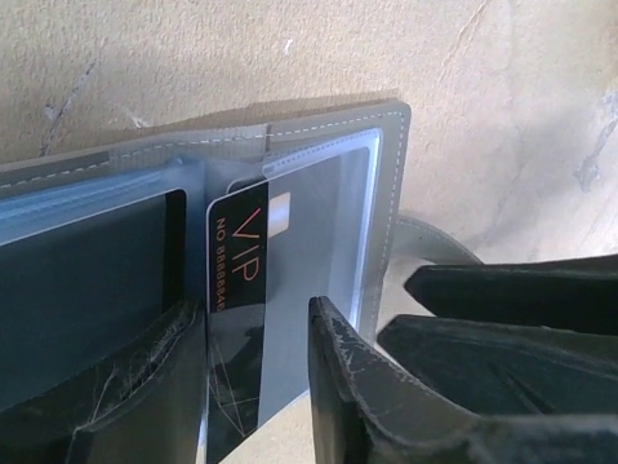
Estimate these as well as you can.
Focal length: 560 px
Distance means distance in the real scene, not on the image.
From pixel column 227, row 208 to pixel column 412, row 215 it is 10.3 centimeters.
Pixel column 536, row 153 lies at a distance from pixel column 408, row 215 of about 8.8 centimeters.
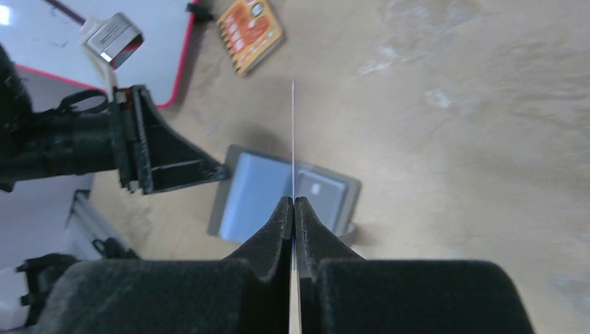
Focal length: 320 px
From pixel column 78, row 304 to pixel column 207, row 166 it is 30.9 centimeters.
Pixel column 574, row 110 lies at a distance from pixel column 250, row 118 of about 32.0 centimeters.
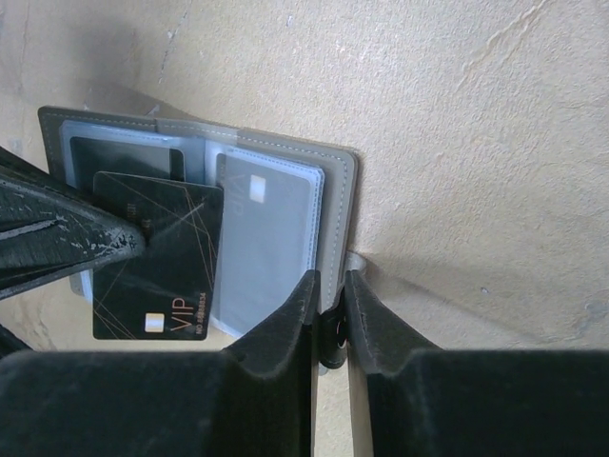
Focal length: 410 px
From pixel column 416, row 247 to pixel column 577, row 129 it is 6.6 centimeters.
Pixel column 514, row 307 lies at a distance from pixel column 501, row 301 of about 0.5 centimeters.
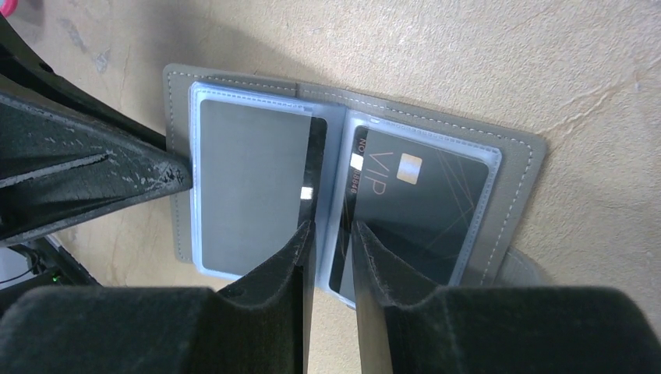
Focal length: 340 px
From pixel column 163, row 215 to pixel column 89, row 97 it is 11.8 centimeters.
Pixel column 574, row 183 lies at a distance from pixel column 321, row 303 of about 13.4 centimeters.
